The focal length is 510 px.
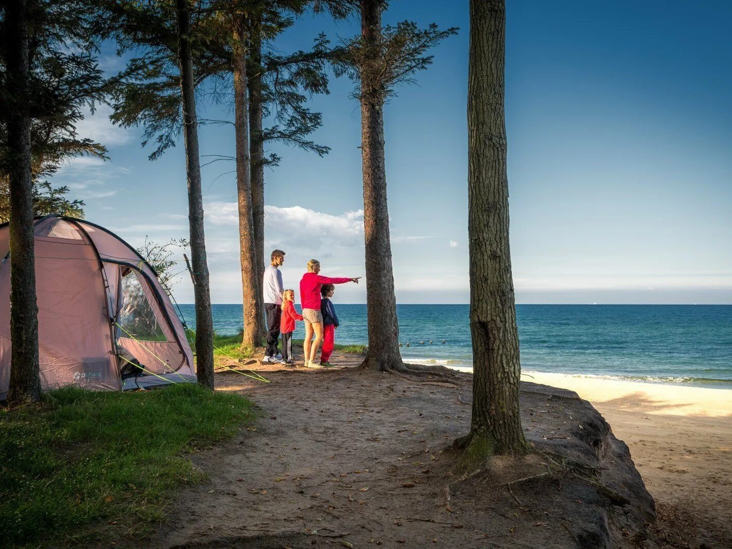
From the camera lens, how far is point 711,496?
20.8 ft

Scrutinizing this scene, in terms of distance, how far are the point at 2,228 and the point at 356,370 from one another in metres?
5.89

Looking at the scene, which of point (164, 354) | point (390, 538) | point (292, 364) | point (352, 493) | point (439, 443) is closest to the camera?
point (390, 538)

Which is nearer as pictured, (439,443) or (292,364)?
(439,443)

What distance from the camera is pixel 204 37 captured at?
278 inches

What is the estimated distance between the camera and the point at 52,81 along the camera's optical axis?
250 inches

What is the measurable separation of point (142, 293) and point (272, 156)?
6.28m

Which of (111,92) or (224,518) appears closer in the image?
(224,518)

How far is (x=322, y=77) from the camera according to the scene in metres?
13.0

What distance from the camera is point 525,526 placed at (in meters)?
3.68

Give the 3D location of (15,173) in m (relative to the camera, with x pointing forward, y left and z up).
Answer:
(6.00, 4.05, 1.17)

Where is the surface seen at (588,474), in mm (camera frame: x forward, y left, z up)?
(4450, -1990, -1786)

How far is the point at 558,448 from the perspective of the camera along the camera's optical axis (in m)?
4.94

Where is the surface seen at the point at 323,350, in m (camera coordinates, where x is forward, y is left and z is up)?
(10.30, 0.85, -1.55)

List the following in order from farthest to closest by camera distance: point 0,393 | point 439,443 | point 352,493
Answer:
point 0,393 > point 439,443 > point 352,493

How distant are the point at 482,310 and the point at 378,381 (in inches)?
174

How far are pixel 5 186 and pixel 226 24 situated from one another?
941 centimetres

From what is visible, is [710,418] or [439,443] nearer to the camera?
[439,443]

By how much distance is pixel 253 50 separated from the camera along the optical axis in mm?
12996

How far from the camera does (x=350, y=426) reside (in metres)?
6.28

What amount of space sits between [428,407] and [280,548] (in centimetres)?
403

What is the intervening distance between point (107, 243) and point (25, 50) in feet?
9.59

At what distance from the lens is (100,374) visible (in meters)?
7.32
